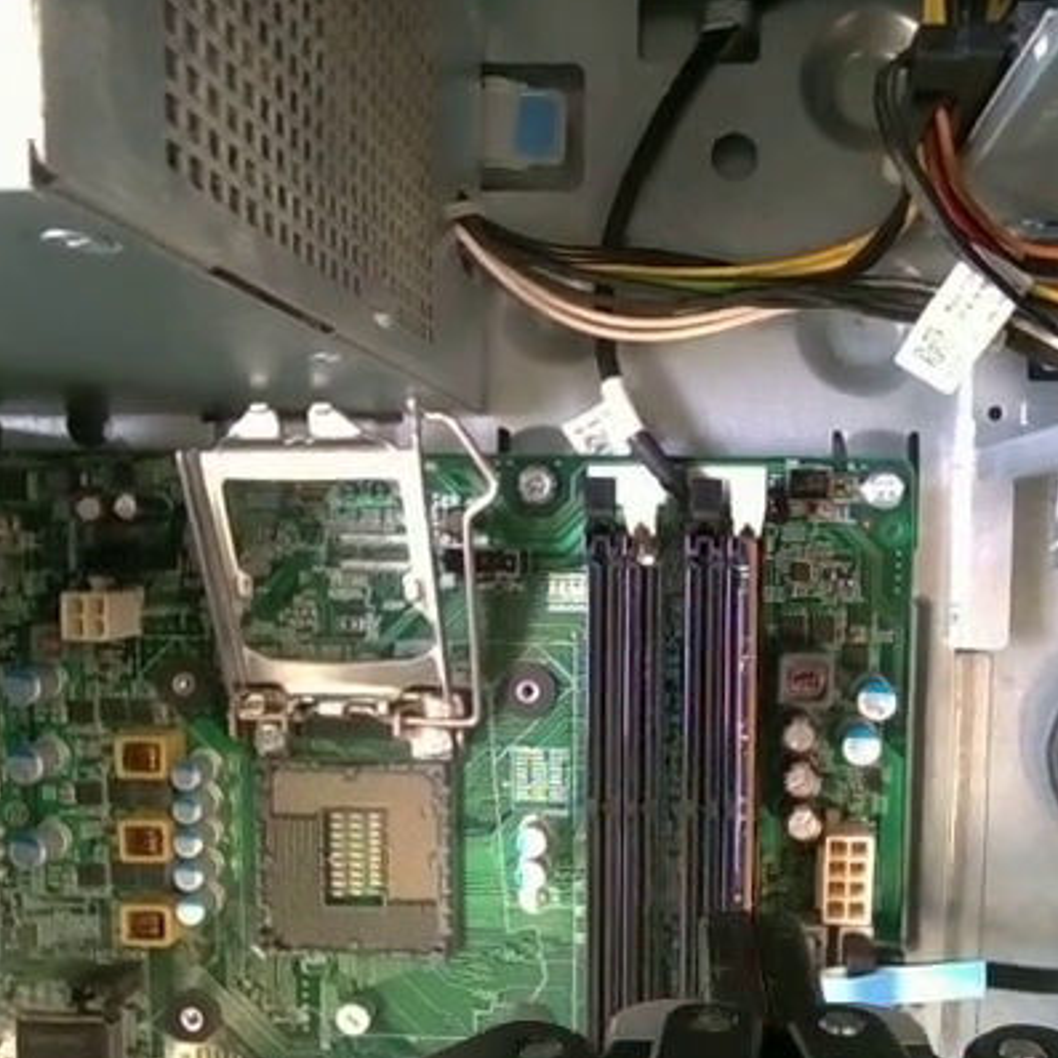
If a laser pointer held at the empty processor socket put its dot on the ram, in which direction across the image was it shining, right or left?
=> Right
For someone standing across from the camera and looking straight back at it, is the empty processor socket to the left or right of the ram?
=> Right
